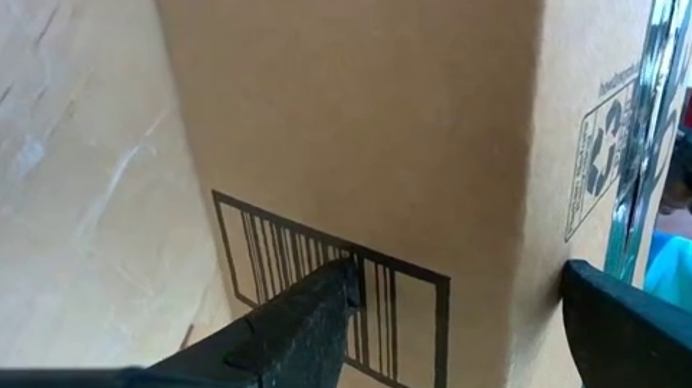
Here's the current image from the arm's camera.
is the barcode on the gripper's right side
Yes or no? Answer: no
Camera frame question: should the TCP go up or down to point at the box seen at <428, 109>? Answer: up
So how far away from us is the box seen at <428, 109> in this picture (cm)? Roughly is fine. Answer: 8 cm
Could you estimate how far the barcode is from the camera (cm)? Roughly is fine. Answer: 12 cm
